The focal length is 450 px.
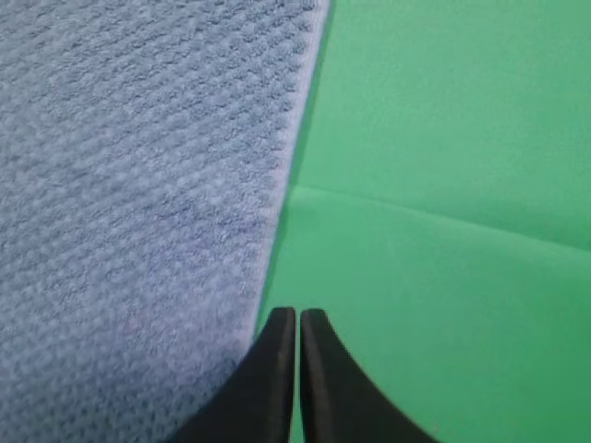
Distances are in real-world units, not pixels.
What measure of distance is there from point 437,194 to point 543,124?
0.054m

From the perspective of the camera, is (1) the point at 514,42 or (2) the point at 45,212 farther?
(2) the point at 45,212

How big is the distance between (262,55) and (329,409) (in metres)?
0.176

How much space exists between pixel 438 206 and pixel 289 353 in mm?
135

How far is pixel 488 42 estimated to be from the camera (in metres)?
0.203

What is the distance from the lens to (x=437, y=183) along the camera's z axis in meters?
0.208

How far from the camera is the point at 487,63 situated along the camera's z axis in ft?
0.666

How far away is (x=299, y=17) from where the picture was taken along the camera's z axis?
0.211m

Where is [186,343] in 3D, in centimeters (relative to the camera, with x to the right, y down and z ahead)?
(-5.4, 6.6, 22.5)

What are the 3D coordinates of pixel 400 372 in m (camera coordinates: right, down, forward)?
(0.049, 0.076, 0.214)

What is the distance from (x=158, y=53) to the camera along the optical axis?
219mm

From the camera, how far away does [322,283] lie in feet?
0.710

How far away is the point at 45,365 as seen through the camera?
0.760 feet

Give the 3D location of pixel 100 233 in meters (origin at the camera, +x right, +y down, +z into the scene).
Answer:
(-0.095, 0.011, 0.223)

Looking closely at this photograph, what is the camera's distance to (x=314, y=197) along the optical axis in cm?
21.5

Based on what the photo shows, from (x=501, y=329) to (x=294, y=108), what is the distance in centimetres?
13.9

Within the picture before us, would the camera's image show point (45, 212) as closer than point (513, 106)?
No

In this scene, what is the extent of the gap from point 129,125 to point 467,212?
0.539 ft

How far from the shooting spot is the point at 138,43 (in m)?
0.220

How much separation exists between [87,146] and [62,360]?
10.8 cm
